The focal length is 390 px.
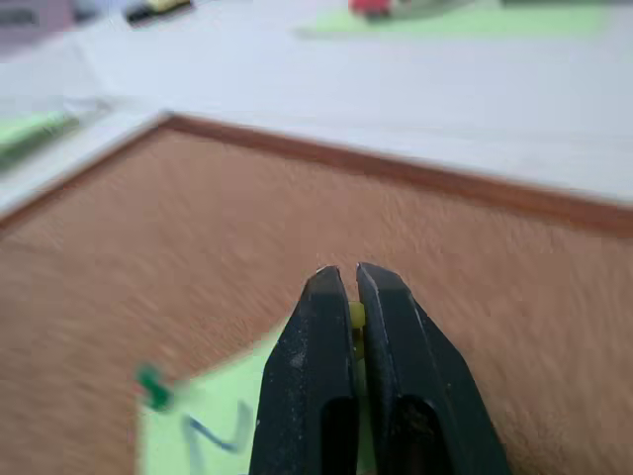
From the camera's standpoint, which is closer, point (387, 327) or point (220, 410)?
point (387, 327)

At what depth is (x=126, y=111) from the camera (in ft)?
1.135

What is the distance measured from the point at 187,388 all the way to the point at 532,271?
12.3 cm

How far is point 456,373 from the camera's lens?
0.209 feet

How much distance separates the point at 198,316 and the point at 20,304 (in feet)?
0.281

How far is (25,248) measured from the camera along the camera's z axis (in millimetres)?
196

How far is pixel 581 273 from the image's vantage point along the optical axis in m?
0.131

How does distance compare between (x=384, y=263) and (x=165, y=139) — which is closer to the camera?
(x=384, y=263)

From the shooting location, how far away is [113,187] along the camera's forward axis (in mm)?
226

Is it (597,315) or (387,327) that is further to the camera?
(597,315)

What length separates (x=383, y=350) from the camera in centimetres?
6.8

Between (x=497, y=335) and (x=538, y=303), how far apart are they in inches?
0.77

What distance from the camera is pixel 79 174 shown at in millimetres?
243

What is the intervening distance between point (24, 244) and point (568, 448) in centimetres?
23.9

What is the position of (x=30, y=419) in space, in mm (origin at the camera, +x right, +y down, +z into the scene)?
(-91, 59, 125)

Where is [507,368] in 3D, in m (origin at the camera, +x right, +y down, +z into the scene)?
(0.057, 0.038, 0.112)

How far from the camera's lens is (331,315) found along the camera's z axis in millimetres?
73

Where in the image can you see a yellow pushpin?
(356, 317)
